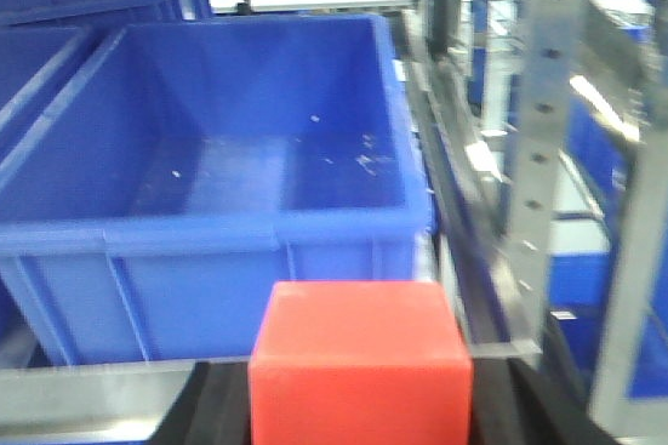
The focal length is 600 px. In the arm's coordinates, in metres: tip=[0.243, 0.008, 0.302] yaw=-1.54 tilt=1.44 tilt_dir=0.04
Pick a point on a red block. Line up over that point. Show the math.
Red block: at (360, 368)
Spot straight below the gripper: (356, 387)
Offset right in the picture ≈ 0.002 m
Offset up in the picture ≈ -0.024 m (measured parallel to the ground, though from here the point appears above the landing spot)
Picture right, in the arm's axes = (cos(yaw), sin(yaw)) = (cos(-1.54), sin(-1.54)) = (0.031, -1.000)
Picture up, in the arm's axes = (-sin(yaw), cos(yaw)) = (1.000, 0.031)
Move = offset right × picture right + offset up × picture up = 0.002 × (0.031, -1.000) + (-0.024) × (1.000, 0.031) = (-0.024, -0.003) m
New position = tip + move = (0.243, 0.008) + (-0.024, -0.003) = (0.219, 0.005) m
Length of the move = √((-0.024)² + (-0.003)²) = 0.024 m
Lined up already (within 0.02 m)? 0.024 ≥ 0.02, so no
